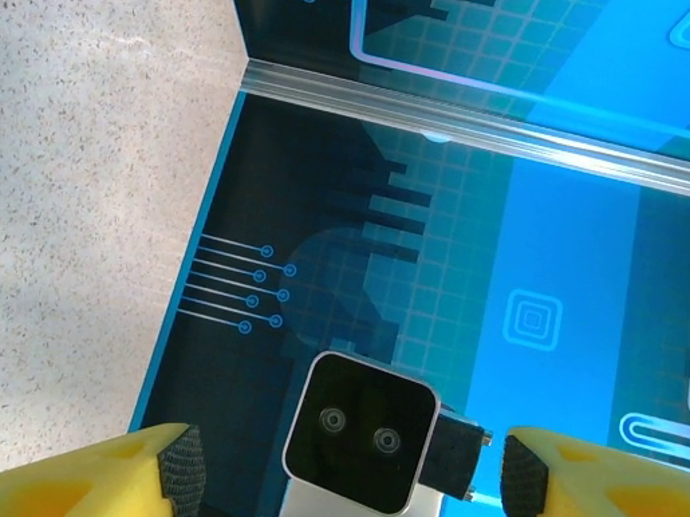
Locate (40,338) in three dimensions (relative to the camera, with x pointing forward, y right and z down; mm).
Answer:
(391, -231, 61)

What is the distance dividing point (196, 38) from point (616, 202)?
24.37 inches

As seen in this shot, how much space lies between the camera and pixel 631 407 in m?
0.704

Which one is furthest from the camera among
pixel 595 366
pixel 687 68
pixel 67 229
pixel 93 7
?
pixel 595 366

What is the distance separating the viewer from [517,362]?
71.5 cm

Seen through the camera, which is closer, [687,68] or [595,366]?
[687,68]

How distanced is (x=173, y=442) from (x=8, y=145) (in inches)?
11.90

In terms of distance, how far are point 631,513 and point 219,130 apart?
2.224 ft

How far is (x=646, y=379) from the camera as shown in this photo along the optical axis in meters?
0.713

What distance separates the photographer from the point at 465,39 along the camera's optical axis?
630 mm

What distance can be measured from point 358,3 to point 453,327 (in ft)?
1.422

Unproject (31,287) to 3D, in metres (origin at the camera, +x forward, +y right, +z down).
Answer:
(0.363, -0.221, 0.020)

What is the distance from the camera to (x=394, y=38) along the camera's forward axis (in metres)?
0.658

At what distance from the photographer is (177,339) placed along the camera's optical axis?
0.713 metres

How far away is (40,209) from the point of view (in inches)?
13.95

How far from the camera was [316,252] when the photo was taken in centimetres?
74.7

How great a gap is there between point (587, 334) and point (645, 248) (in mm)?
157

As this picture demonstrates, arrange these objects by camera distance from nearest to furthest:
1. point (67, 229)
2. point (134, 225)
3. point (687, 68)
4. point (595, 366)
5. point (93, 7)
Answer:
point (93, 7), point (67, 229), point (134, 225), point (687, 68), point (595, 366)

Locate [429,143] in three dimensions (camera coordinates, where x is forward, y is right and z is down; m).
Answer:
(0.786, 0.127, -0.172)

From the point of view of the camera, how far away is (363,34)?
0.665 meters

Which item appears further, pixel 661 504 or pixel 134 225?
pixel 134 225

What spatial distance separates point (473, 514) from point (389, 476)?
0.596 m

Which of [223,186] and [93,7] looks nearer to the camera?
[93,7]
